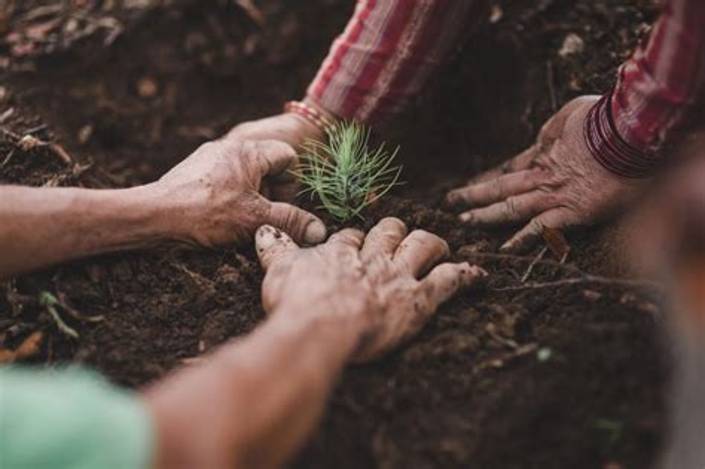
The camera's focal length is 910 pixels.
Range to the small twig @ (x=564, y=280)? 65.5 cm
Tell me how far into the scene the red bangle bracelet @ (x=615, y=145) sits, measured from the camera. 68.6 cm
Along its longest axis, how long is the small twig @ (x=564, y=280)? 14.4 cm
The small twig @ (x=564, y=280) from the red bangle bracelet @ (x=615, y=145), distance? 11.5 cm
